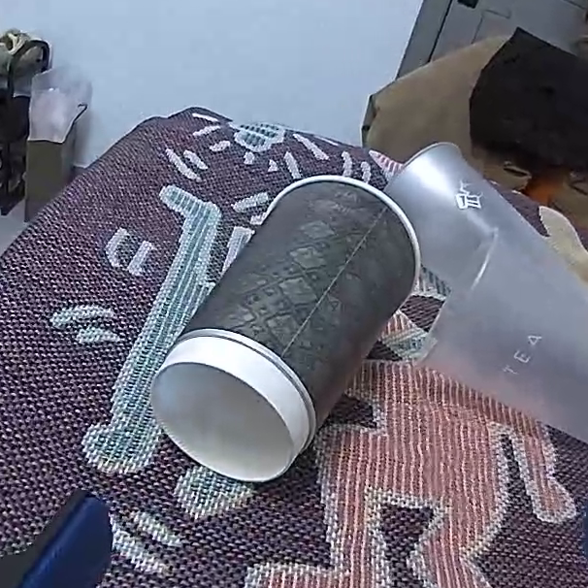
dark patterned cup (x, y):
(292,326)
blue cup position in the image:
No blue cup visible.
